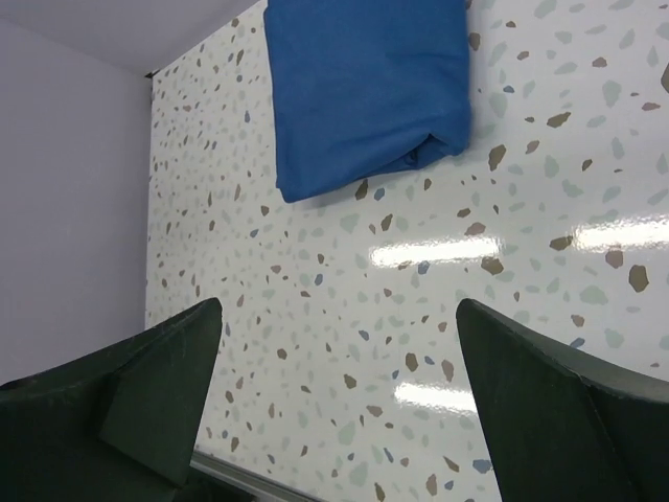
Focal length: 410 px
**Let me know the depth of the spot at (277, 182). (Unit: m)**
The depth is 0.503 m.

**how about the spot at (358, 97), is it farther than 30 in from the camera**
No.

